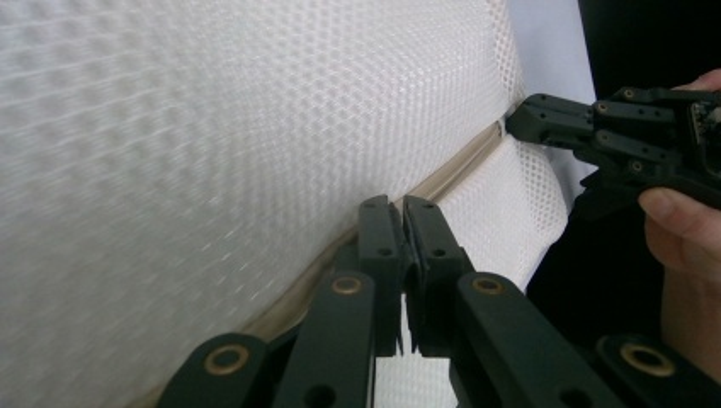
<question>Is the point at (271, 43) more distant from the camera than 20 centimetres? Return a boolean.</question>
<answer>False</answer>
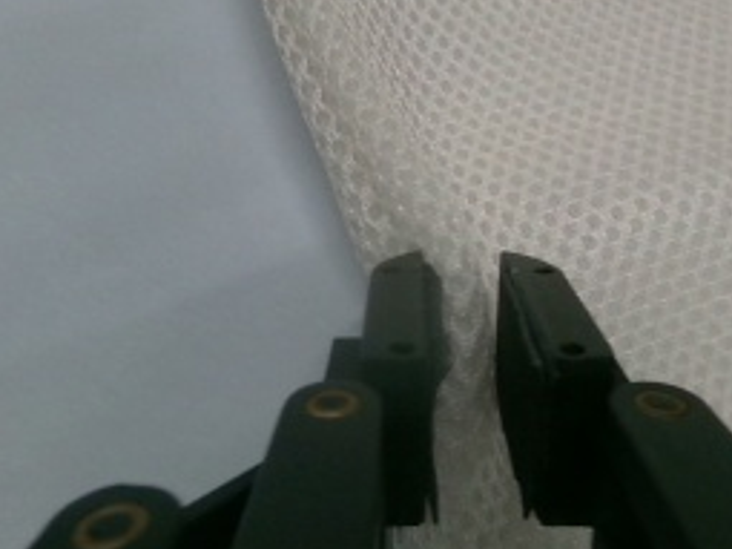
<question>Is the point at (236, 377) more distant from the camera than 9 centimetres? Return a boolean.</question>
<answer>True</answer>
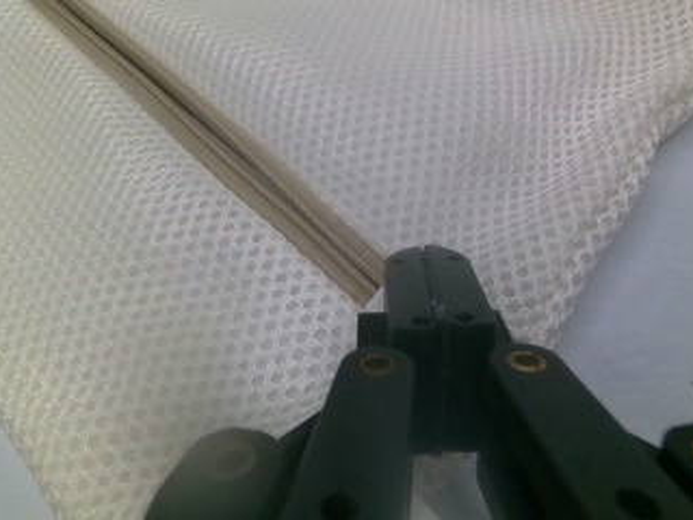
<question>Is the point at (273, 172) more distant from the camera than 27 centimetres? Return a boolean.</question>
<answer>False</answer>
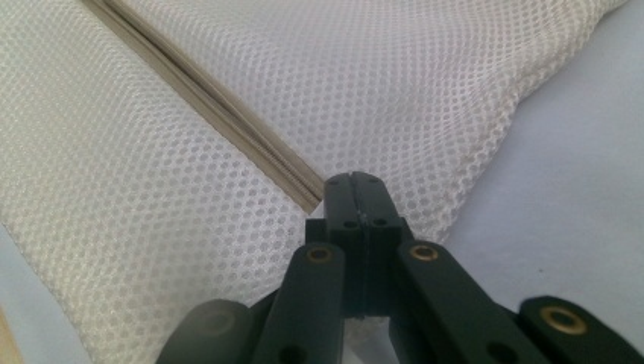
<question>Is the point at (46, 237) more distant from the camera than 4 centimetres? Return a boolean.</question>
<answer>True</answer>
